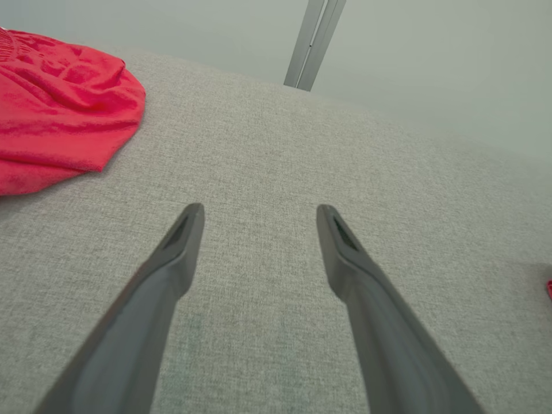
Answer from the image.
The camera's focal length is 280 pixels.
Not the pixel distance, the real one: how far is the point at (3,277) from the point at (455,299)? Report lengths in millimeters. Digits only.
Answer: 274
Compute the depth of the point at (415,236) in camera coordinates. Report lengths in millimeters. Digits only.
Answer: 232
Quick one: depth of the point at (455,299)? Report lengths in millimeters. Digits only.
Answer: 202
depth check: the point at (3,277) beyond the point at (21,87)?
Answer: No.
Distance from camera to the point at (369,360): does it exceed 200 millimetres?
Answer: No.
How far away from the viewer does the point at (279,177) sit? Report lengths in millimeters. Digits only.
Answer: 233
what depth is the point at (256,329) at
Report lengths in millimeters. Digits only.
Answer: 151
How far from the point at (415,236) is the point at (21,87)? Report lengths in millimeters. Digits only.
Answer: 323
